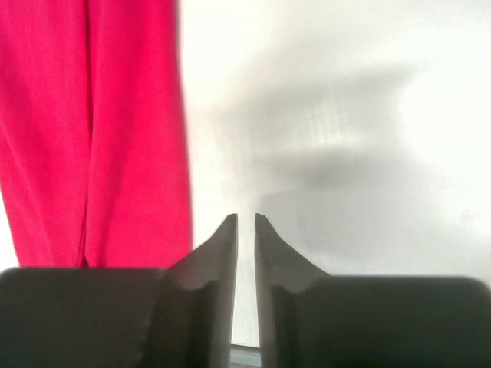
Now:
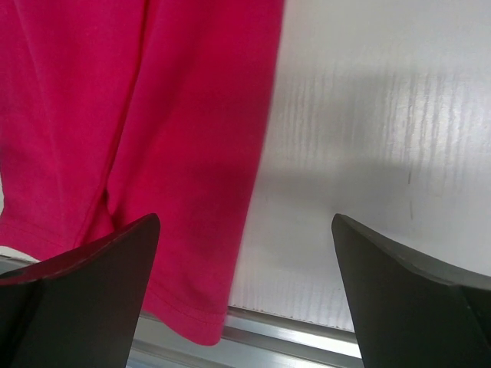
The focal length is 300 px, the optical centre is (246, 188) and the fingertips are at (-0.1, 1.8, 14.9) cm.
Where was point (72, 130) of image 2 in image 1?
[54, 218]
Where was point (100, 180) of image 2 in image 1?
[78, 253]
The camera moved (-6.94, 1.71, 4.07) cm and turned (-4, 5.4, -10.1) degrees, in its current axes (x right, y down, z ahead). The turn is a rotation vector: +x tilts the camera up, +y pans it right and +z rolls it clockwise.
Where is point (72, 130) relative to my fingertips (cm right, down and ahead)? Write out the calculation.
Match in image 1: (54, 218)
Lens distortion: small
Corrected for the turn = (54, 218) rotated by (4, -5.4, 10.1) degrees = (11, 159)
Disparity in x = 11 - 72 = -61 px
Pixels from centre = 11 - 246 = -235 px
Depth = (focal length * move right - pixels from centre * move ahead) / disparity = (300 * (-6.94) - (-235) * 4.07) / (-61) = (-2082 - (-956.45)) / (-61) = -1125.55 / (-61) = 18.5 cm
Right of the camera = (x - centre x) * depth / focal length = (72 - 246) * 18.5 / 300 = -10.7 cm
Down from the camera = (y - centre y) * depth / focal length = (130 - 188) * 18.5 / 300 = -3.6 cm
Offset = (right, down, depth) - fingertips = (-10.7, -3.6, 18.5) - (-0.1, 1.8, 14.9) = (-10.6, -5.4, 3.6) cm
Between the fingers? no
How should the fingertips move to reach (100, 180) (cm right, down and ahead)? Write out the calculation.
Match in image 1: (78, 253)
Lens distortion: small
Corrected for the turn = (78, 253) rotated by (4, -5.4, 10.1) degrees = (33, 200)
Disparity in x = 33 - 100 = -67 px
Pixels from centre = 33 - 246 = -213 px
Depth = (focal length * move right - pixels from centre * move ahead) / disparity = (300 * (-6.94) - (-213) * 4.07) / (-67) = (-2082 - (-866.91)) / (-67) = -1215.09 / (-67) = 18.1 cm
Right of the camera = (x - centre x) * depth / focal length = (100 - 246) * 18.1 / 300 = -8.8 cm
Down from the camera = (y - centre y) * depth / focal length = (180 - 188) * 18.1 / 300 = -0.5 cm
Offset = (right, down, depth) - fingertips = (-8.8, -0.5, 18.1) - (-0.1, 1.8, 14.9) = (-8.7, -2.3, 3.2) cm
Between the fingers? no
